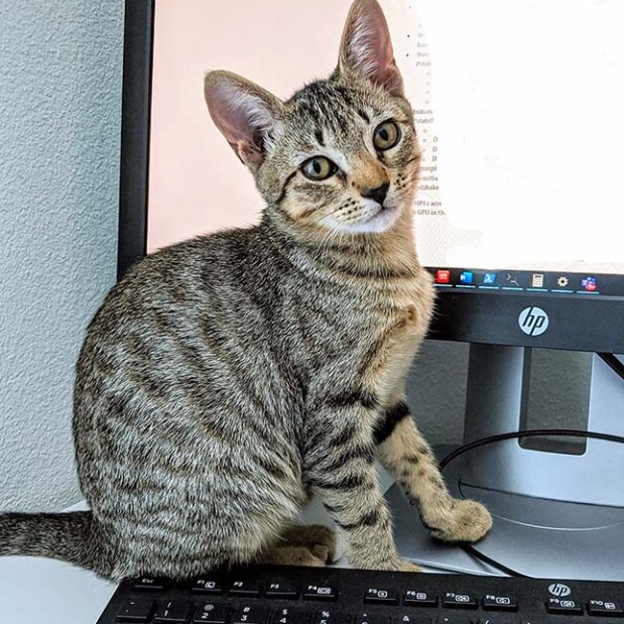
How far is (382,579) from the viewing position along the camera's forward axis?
1.84ft

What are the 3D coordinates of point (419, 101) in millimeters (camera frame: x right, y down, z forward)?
(110, -215, 751)

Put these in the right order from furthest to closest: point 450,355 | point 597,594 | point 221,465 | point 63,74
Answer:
1. point 450,355
2. point 63,74
3. point 221,465
4. point 597,594

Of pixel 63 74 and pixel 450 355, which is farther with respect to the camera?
pixel 450 355

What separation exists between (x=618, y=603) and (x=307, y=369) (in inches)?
13.1

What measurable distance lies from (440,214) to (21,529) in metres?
0.52

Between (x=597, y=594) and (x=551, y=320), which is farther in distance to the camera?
(x=551, y=320)

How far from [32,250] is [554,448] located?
24.8 inches

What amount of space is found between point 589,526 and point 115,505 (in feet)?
1.56

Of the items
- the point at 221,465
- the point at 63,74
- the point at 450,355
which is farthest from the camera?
the point at 450,355

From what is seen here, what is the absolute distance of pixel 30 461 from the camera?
80cm

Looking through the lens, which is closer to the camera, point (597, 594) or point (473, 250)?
point (597, 594)

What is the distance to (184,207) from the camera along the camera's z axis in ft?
2.67

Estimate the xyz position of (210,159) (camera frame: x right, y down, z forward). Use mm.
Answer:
(-112, -167, 806)

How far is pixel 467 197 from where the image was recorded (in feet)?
2.42

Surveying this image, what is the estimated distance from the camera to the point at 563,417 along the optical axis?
1.00 meters

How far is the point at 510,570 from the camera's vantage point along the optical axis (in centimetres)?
65

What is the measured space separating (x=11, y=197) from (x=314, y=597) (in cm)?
51

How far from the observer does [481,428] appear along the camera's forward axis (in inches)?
33.5

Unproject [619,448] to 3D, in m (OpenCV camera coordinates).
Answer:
(0.33, 0.15, 0.79)

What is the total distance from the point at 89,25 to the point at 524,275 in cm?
56

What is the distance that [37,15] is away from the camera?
78 cm

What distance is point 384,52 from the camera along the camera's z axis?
742 mm
